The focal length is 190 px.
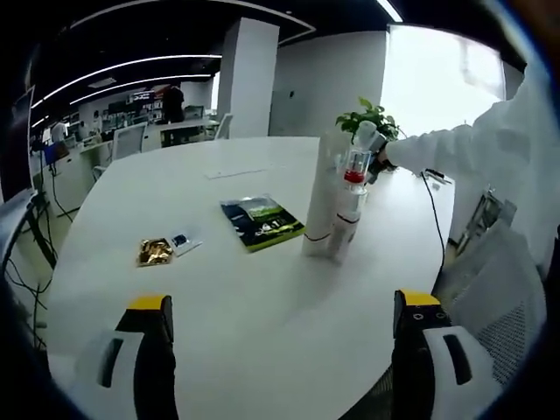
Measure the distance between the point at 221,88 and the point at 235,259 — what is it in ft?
11.094

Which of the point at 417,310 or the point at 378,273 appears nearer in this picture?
the point at 417,310

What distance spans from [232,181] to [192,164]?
229mm

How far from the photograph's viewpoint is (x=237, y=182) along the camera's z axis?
0.501 meters

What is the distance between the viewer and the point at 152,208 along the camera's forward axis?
350 millimetres

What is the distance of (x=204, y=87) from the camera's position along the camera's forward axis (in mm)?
4372

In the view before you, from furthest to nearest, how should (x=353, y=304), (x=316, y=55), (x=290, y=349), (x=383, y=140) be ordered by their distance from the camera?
(x=316, y=55) → (x=383, y=140) → (x=353, y=304) → (x=290, y=349)

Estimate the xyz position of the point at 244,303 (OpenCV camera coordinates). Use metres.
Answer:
(-0.048, 0.115, 0.205)

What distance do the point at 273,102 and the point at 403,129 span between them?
9.214 feet

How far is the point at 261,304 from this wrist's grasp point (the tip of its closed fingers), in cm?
10.8

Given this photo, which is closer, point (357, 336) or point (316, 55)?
point (357, 336)

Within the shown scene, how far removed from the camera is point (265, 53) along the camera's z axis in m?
2.286

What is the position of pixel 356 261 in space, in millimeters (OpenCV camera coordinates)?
(122, 85, 285)

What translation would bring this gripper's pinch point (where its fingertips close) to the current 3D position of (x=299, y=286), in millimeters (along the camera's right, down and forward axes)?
(25, 53, 111)

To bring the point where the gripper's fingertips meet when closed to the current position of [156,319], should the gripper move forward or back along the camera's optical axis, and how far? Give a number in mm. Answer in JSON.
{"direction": "back", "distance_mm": 61}

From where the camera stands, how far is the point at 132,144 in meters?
1.229

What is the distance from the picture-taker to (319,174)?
0.722 ft

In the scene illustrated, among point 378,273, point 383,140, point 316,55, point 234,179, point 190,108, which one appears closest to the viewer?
point 378,273

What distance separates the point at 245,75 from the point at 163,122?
158.4 cm

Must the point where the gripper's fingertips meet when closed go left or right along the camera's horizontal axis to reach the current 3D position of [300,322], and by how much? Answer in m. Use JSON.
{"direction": "right", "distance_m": 0.023}

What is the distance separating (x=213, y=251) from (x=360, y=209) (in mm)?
228

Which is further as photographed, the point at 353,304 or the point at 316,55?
the point at 316,55

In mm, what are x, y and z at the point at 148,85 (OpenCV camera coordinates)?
(-3742, -3456, 3201)

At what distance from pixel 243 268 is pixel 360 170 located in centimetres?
22.1

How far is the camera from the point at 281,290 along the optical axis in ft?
0.745

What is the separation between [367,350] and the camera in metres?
0.153

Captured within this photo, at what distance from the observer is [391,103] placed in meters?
1.913
